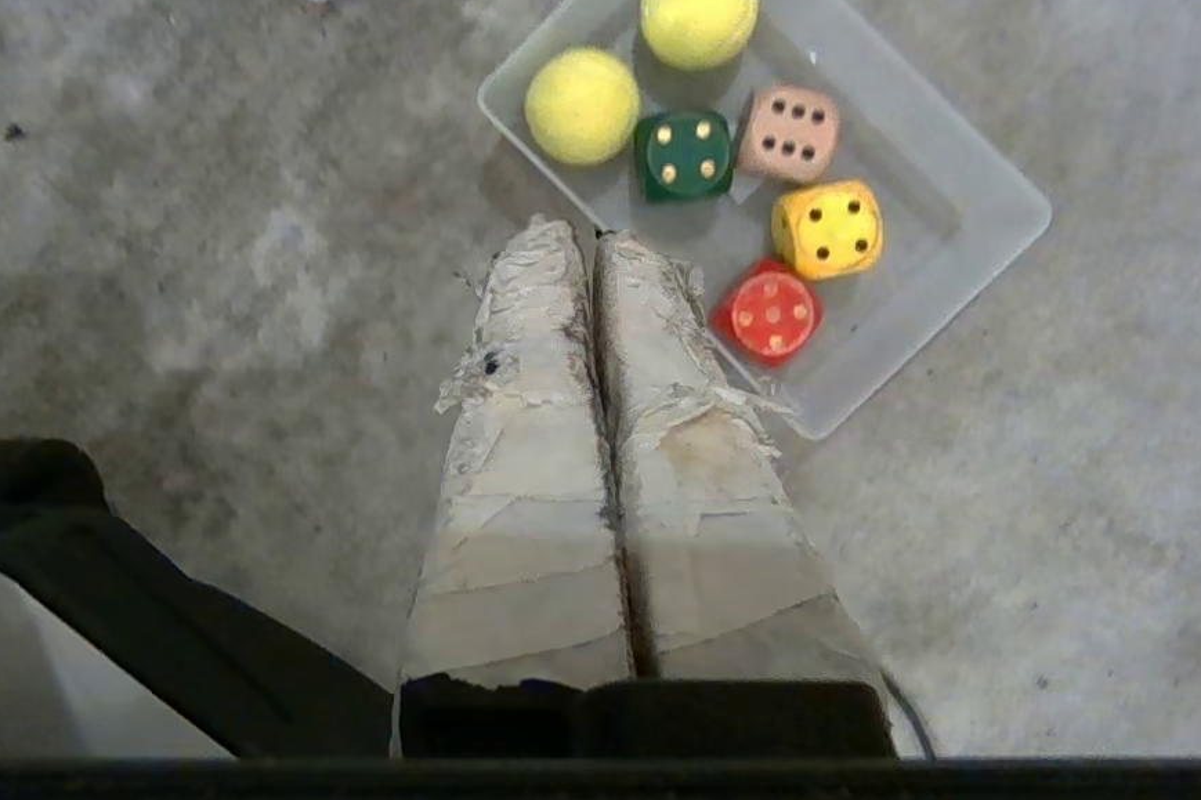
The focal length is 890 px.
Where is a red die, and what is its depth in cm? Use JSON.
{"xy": [769, 311], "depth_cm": 49.2}
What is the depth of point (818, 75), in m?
0.525
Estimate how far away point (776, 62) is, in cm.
52.8
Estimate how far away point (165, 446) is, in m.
0.571
